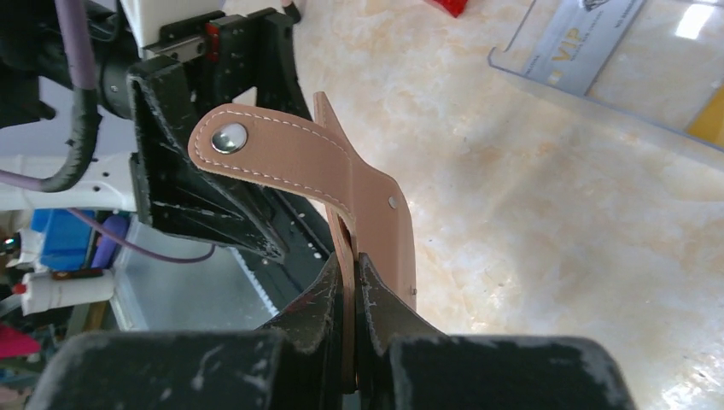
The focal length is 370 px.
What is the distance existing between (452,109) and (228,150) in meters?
0.29

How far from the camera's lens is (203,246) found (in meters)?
0.64

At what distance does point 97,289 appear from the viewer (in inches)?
34.97

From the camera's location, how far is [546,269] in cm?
30.6

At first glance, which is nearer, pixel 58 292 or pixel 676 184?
pixel 676 184

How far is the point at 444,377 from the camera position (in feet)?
0.10

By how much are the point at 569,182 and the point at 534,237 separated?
53 millimetres

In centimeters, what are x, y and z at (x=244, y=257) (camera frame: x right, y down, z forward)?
(-18.0, 7.6, 56.5)

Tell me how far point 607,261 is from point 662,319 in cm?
5.0

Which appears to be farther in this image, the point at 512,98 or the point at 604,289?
the point at 512,98

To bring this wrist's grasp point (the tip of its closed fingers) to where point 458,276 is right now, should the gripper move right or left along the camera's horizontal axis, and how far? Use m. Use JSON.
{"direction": "right", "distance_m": 0.096}

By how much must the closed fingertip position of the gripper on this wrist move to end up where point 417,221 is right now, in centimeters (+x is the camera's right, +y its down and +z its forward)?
(6.1, -0.6, 23.5)

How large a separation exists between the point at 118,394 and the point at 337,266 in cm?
9.2

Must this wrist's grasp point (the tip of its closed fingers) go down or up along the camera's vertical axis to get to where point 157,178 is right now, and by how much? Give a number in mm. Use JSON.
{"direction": "up", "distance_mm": 35}

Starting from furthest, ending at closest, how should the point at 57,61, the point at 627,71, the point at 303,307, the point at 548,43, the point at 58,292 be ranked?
1. the point at 58,292
2. the point at 548,43
3. the point at 627,71
4. the point at 57,61
5. the point at 303,307

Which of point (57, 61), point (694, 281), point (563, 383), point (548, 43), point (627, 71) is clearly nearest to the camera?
point (563, 383)

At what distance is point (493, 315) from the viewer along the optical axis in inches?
13.08

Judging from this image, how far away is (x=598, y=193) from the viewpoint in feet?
0.93

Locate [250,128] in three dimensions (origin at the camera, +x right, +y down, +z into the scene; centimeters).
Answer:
(-3.3, -2.4, 11.0)

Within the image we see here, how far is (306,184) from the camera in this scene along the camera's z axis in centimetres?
11.4

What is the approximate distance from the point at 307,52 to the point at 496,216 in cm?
33.3

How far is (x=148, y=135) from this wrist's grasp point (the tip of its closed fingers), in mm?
113

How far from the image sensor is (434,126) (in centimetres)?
37.5

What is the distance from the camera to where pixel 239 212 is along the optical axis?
0.668 feet

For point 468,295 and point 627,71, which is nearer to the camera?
point 627,71

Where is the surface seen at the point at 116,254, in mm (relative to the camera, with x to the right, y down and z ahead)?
(-607, 117, 902)
